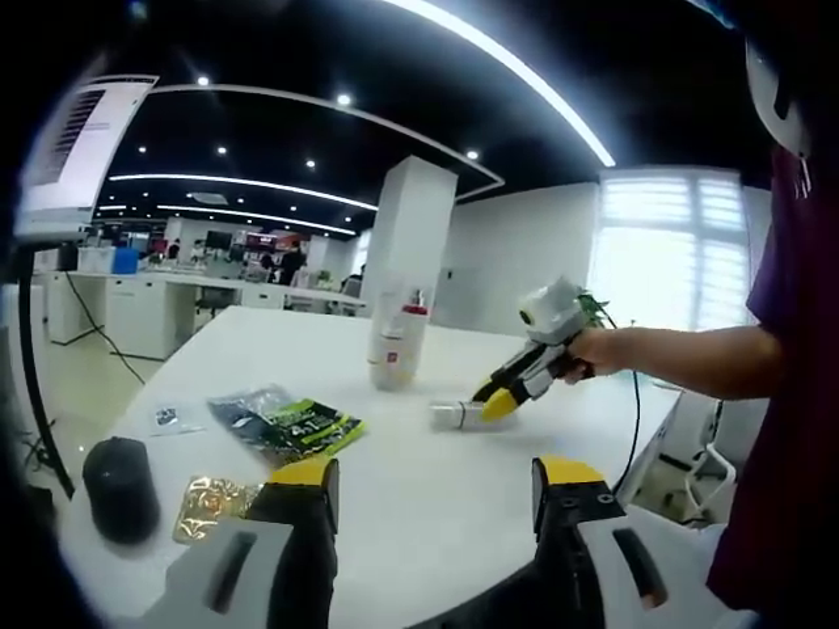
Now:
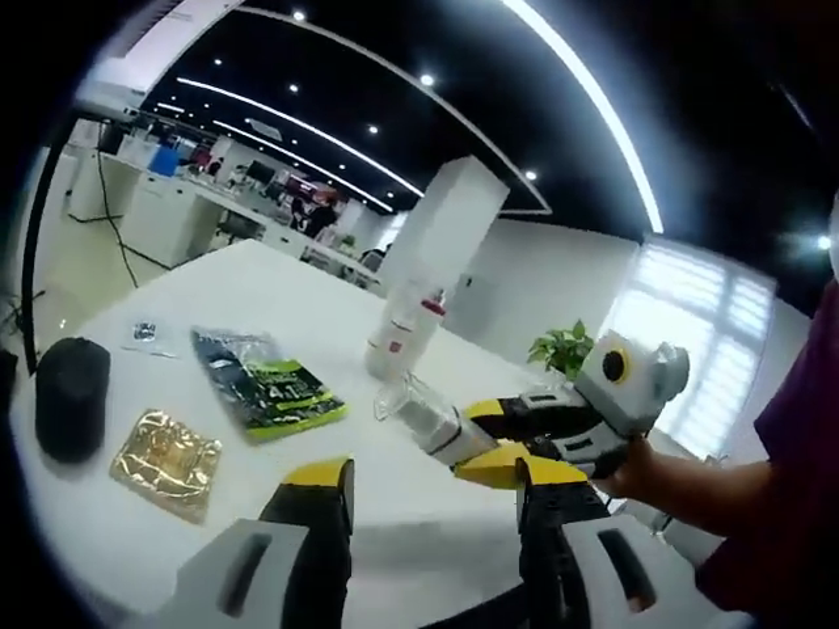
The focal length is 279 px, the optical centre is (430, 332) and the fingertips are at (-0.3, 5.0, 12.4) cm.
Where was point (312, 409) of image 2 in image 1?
[335, 434]
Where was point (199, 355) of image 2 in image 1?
[221, 421]
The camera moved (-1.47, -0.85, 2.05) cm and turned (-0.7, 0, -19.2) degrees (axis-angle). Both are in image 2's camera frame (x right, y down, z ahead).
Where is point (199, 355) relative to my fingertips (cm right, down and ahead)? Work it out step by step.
Same point in image 1: (221, 421)
Lens distortion: too large to triangulate
Estimated depth ≈ 18.0 cm
Right of the camera ≈ -20.2 cm
Down from the camera ≈ 2.0 cm
Offset = (right, down, depth) − fingertips = (-20.2, 2.0, 18.0) − (-0.3, 5.0, 12.4) = (-19.9, -3.0, 5.6) cm
Is that point where the fingertips would close? no
